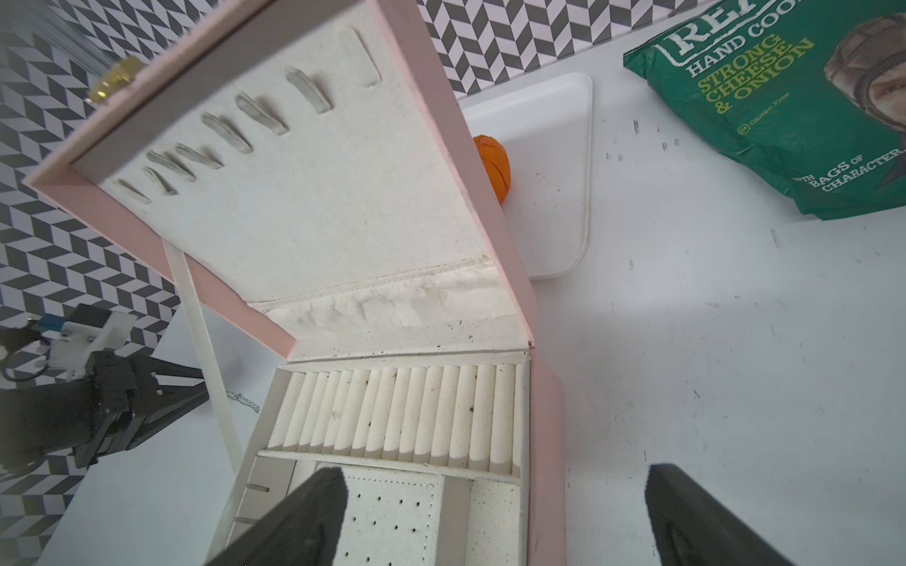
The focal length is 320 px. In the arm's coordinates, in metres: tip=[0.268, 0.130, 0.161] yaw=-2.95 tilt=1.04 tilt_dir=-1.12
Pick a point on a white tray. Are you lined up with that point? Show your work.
White tray: pixel (539, 120)
Spot straight below the gripper: (553, 485)
Error right in the image ≈ 0.019 m, ignoring height (the point only appears left of the landing spot because of the viewpoint)
Error up in the image ≈ 0.358 m
Image right, in the arm's axes = (cos(yaw), sin(yaw)) = (cos(-2.95), sin(-2.95)) = (-0.982, -0.190)
Image up, in the arm's axes = (-sin(yaw), cos(yaw)) = (0.190, -0.982)
Move = error right * image right + error up * image up = 0.019 * (-0.982, -0.190) + 0.358 * (0.190, -0.982) = (0.049, -0.355) m
Target = tip + move = (0.268, 0.130) + (0.049, -0.355) = (0.317, -0.225) m
Length of the move = sqrt(0.049^2 + (-0.355)^2) = 0.358 m
Lined up (within 0.02 m)? 0.358 >= 0.02, so no
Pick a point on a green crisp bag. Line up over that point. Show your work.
Green crisp bag: pixel (781, 77)
Spot straight below the gripper: (553, 485)
Error right in the image ≈ 0.209 m
Error up in the image ≈ 0.267 m
Image right, in the arm's axes = (cos(yaw), sin(yaw)) = (cos(-2.95), sin(-2.95)) = (-0.982, -0.190)
Image up, in the arm's axes = (-sin(yaw), cos(yaw)) = (0.190, -0.982)
Move = error right * image right + error up * image up = 0.209 * (-0.982, -0.190) + 0.267 * (0.190, -0.982) = (-0.155, -0.302) m
Target = tip + move = (0.268, 0.130) + (-0.155, -0.302) = (0.113, -0.172) m
Length of the move = sqrt((-0.155)^2 + (-0.302)^2) = 0.339 m
Lined up before moving (within 0.02 m)? 0.339 >= 0.02, so no
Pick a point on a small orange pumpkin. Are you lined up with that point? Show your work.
Small orange pumpkin: pixel (492, 152)
Spot straight below the gripper: (553, 485)
Error right in the image ≈ -0.027 m
Error up in the image ≈ 0.270 m
Image right, in the arm's axes = (cos(yaw), sin(yaw)) = (cos(-2.95), sin(-2.95)) = (-0.982, -0.190)
Image up, in the arm's axes = (-sin(yaw), cos(yaw)) = (0.190, -0.982)
Move = error right * image right + error up * image up = -0.027 * (-0.982, -0.190) + 0.270 * (0.190, -0.982) = (0.078, -0.260) m
Target = tip + move = (0.268, 0.130) + (0.078, -0.260) = (0.346, -0.130) m
Length of the move = sqrt(0.078^2 + (-0.260)^2) = 0.271 m
Lined up (within 0.02 m)? 0.271 >= 0.02, so no
